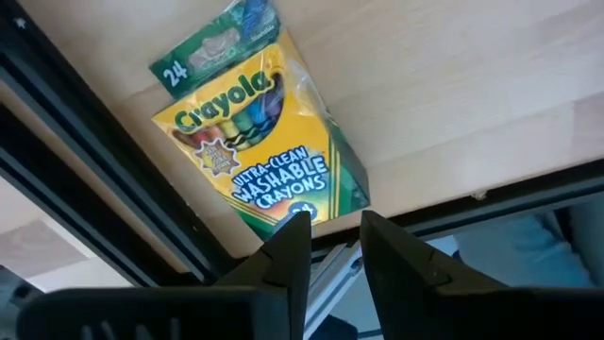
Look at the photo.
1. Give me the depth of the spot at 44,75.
0.157m from the camera.
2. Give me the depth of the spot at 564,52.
0.148m from the camera.
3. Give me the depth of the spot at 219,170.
0.164m from the camera.
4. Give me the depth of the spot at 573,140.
0.176m from the camera.
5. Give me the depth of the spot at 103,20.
0.150m from the camera.
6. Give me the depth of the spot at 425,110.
0.170m from the camera.
